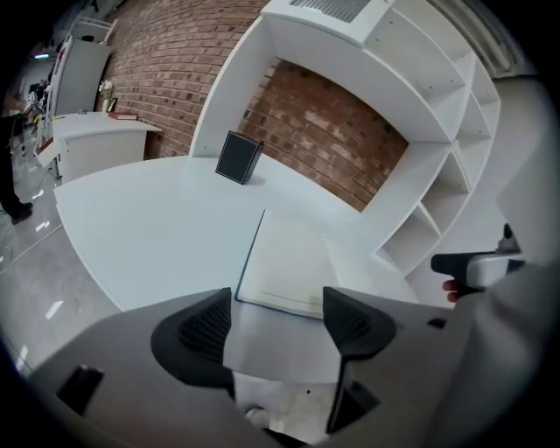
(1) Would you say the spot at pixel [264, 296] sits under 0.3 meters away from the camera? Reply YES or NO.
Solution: YES
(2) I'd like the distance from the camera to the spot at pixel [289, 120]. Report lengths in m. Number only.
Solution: 0.515
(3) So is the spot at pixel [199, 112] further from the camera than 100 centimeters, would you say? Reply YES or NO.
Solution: NO
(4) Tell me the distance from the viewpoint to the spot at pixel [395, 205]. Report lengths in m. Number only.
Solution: 0.399
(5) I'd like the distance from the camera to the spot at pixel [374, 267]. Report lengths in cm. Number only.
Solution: 36.0
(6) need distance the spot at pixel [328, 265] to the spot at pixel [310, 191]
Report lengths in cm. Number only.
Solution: 40.5
